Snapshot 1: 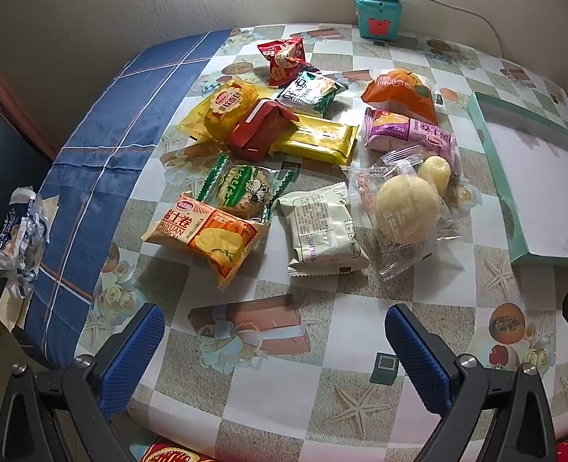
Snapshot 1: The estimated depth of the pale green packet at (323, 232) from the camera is 8 inches.
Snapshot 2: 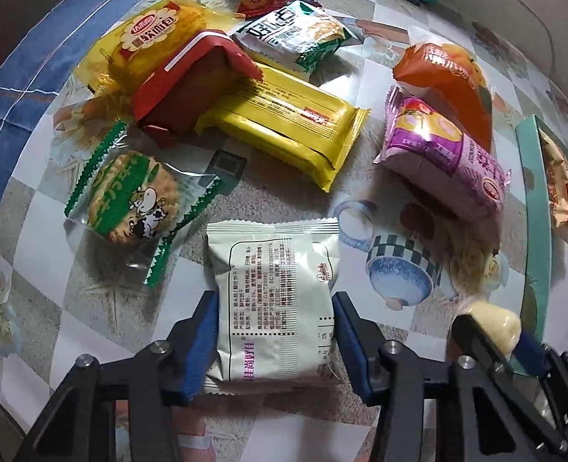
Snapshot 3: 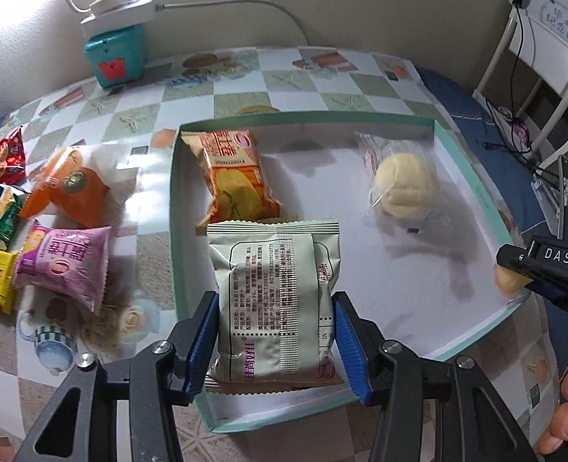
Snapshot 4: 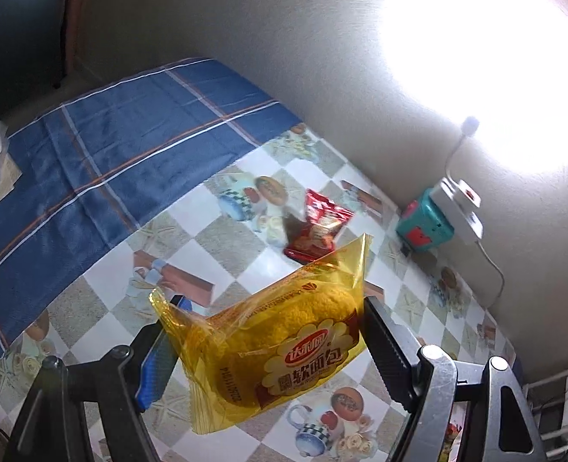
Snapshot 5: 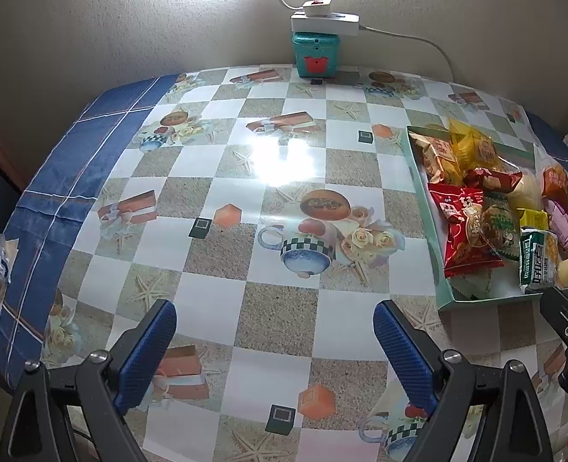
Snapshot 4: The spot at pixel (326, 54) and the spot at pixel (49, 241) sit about 20 inches from each other.
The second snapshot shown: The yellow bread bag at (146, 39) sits 5 inches from the camera.
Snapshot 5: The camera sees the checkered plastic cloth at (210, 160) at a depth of 13 inches.
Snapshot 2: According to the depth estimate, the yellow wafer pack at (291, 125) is 5 inches from the camera.
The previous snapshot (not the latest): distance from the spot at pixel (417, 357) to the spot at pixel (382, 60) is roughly 17 inches
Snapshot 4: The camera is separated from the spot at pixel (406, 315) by 14 inches.
